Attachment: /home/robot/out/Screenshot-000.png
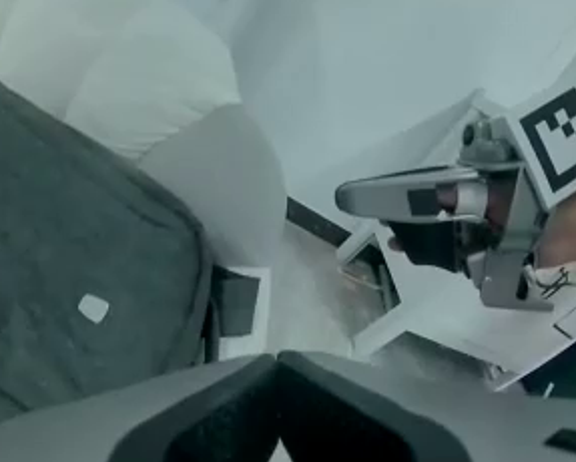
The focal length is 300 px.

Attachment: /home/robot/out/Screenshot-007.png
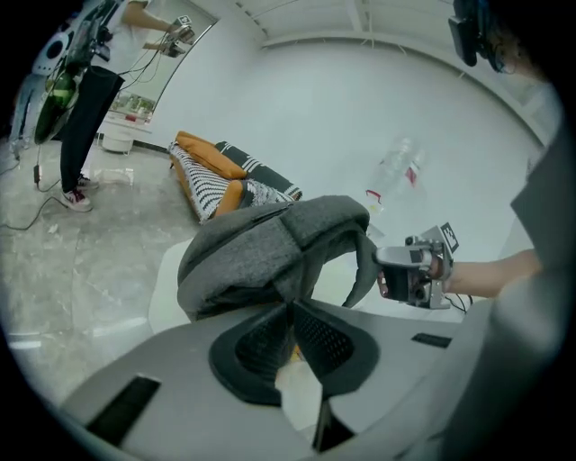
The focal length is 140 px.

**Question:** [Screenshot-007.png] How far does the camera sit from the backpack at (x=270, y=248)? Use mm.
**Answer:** It's roughly 109 mm from the lens.

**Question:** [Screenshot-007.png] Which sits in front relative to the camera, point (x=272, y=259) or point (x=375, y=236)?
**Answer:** It looks like point (x=272, y=259) is nearer.

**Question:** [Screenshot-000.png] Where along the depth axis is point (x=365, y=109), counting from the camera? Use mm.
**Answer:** About 887 mm from the camera.

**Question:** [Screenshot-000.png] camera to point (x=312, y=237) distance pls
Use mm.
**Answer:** 1161 mm.

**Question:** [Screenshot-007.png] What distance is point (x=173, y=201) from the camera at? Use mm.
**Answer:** The camera is 1021 mm from point (x=173, y=201).

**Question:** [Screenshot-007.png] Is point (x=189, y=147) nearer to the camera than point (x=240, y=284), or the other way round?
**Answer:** Closer: point (x=240, y=284)

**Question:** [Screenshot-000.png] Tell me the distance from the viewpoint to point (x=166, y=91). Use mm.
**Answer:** Around 408 mm.

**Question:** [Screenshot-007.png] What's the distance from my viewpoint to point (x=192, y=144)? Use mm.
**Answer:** Close to 1043 mm.

